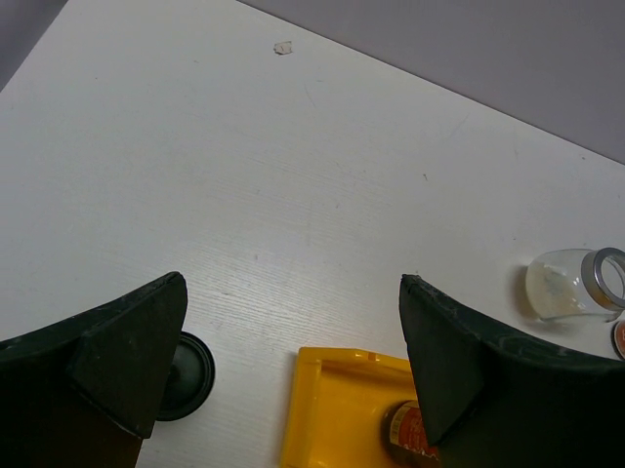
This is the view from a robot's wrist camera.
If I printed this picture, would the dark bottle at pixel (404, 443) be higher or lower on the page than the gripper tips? Lower.
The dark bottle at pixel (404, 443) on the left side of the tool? No.
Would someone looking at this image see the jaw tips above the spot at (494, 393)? Yes.
